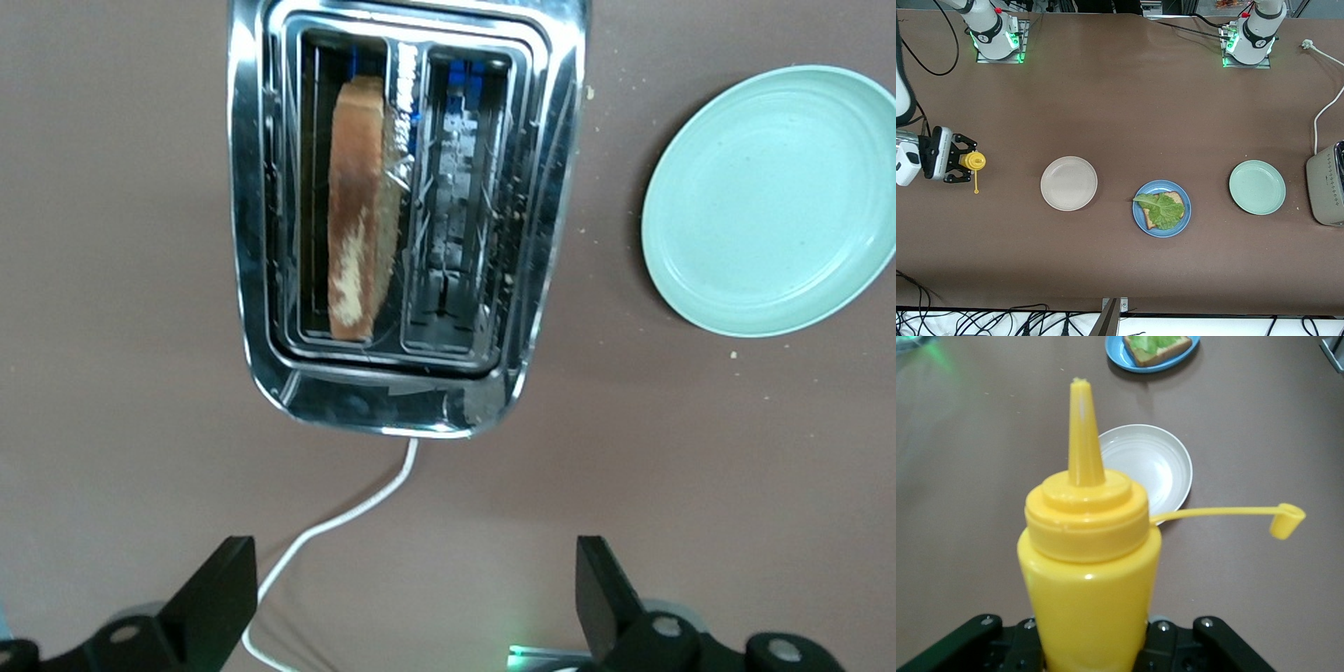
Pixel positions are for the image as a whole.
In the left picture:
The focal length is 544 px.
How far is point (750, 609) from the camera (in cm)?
59.6
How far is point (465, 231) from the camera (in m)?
0.27
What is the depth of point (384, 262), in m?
0.24
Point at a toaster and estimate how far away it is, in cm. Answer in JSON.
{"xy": [406, 209], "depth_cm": 25.2}
